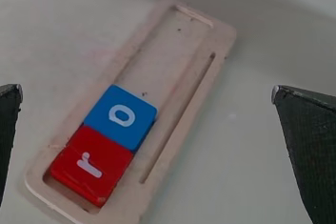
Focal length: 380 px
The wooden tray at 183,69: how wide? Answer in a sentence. The width of the wooden tray at 183,69 is 2.3 inches.
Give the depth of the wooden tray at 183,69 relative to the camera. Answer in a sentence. The wooden tray at 183,69 has a depth from the camera of 9.0 inches.
